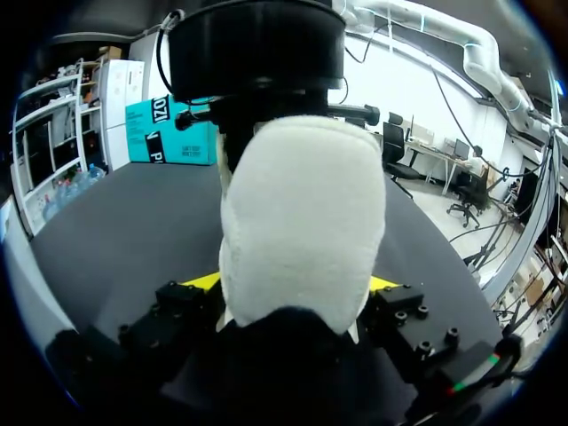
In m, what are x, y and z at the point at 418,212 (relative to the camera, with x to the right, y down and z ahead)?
(0.235, 0.007, 0.278)

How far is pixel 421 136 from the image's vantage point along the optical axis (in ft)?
8.708

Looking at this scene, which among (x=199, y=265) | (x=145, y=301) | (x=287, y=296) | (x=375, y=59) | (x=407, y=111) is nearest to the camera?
(x=287, y=296)

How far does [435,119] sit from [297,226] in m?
4.149

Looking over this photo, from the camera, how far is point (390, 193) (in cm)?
33.6

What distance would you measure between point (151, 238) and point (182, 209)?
6.2 cm

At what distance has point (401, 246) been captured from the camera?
194 mm

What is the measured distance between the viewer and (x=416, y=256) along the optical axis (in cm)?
17.8

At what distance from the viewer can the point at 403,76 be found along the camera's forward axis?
2233 mm

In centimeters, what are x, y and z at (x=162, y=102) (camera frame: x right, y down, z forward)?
(-26.9, -22.8, 28.5)

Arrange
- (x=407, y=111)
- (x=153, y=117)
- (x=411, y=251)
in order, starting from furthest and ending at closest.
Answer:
(x=407, y=111) → (x=153, y=117) → (x=411, y=251)

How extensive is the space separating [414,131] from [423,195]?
1211 mm

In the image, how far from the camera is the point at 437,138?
104.17 inches

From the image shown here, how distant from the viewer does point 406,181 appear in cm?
285.7

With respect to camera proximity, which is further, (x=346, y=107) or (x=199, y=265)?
(x=199, y=265)

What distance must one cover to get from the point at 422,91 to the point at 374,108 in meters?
3.881

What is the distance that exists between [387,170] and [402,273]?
2329mm

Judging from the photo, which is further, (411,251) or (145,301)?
(411,251)

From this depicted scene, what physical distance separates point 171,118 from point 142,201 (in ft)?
0.668

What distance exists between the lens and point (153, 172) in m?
0.312

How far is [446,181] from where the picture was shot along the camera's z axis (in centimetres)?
254.3

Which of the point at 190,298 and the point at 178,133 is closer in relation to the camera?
the point at 190,298

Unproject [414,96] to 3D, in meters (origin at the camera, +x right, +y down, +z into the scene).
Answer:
(2.317, -2.054, 2.362)
